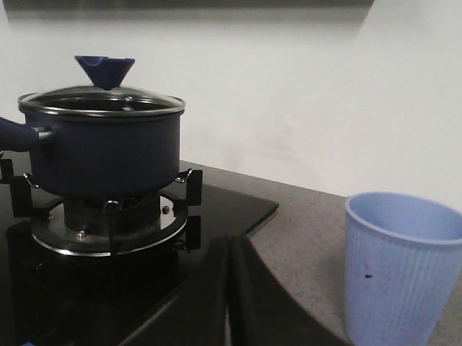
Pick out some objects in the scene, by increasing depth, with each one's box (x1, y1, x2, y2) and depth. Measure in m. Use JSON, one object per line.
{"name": "blue plastic cup", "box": [345, 192, 462, 346], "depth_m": 0.213}
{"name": "dark blue cooking pot", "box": [0, 56, 185, 199], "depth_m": 0.325}
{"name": "black gas stove", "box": [0, 151, 278, 346], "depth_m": 0.334}

